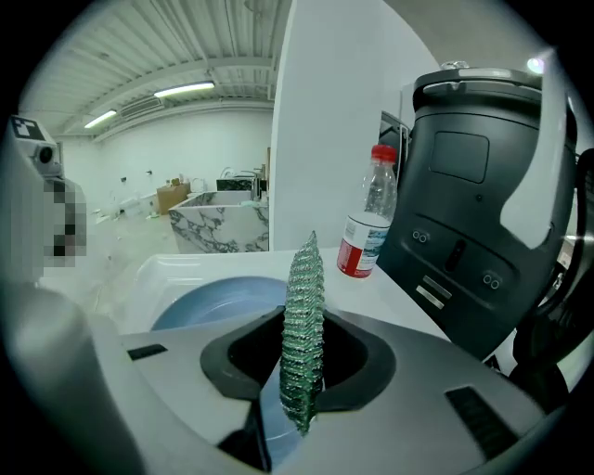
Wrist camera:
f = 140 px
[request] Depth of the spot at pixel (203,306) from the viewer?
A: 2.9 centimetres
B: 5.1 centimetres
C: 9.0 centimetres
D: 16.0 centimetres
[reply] D
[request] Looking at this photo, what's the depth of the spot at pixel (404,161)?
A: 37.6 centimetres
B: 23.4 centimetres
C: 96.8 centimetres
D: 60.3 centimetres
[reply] D
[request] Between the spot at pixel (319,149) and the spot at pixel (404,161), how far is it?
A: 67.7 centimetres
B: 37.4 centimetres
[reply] A
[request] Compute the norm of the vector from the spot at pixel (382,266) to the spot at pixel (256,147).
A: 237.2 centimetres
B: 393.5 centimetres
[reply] B
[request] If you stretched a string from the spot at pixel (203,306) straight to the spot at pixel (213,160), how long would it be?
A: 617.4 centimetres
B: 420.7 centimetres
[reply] B
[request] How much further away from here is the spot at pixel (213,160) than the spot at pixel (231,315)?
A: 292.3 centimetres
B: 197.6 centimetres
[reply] A
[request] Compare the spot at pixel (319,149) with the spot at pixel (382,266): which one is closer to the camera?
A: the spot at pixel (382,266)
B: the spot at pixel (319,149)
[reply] B
